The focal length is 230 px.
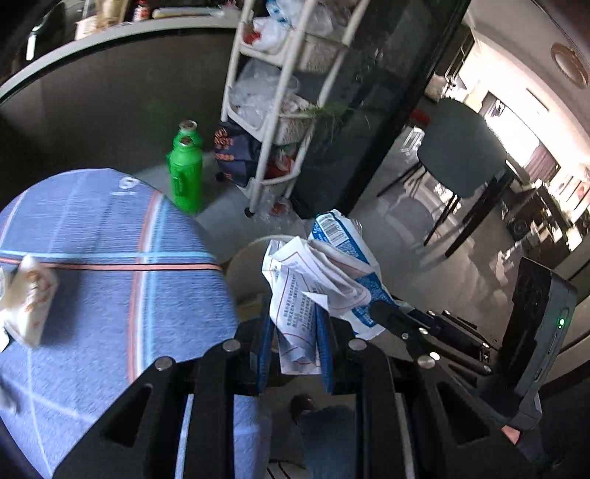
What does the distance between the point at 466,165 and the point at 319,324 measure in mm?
1306

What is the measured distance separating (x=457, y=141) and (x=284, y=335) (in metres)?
1.30

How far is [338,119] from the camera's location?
27.70 inches

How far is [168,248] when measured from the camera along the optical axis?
0.21 metres

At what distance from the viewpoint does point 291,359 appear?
96mm

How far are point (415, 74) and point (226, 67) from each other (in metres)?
0.82

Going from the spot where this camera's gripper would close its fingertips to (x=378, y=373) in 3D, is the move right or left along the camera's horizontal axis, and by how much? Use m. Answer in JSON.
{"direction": "right", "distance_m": 0.028}

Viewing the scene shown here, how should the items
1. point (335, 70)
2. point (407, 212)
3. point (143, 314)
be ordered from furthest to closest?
1. point (407, 212)
2. point (335, 70)
3. point (143, 314)

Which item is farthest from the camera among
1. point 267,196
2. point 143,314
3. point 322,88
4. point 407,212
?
point 407,212

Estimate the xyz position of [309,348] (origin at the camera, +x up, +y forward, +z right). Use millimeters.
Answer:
(-48, 96, 6)

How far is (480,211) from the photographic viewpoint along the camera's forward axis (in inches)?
43.01

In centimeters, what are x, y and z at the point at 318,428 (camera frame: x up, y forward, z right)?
(-28.9, 26.8, 3.6)

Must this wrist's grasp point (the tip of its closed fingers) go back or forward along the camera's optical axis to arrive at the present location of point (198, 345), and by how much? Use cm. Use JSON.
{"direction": "forward", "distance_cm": 3.7}

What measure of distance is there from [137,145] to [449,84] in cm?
217.0

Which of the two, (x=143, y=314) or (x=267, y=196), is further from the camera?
(x=267, y=196)

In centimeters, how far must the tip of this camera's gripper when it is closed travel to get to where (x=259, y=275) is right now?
32.9

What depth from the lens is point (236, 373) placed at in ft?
0.22

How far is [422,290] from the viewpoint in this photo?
3.677 ft

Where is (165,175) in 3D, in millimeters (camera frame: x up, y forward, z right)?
(352, 979, -668)

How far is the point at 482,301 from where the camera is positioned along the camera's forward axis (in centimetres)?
127.7

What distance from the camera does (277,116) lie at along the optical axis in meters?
0.62

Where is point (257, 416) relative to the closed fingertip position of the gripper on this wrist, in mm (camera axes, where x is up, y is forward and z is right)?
(-109, 17, -32)

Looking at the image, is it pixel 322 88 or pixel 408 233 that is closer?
pixel 322 88

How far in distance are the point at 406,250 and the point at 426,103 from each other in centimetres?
96.6

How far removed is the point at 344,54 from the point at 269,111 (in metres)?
0.33

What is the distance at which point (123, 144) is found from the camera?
73.1 cm

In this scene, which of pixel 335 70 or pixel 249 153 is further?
pixel 249 153
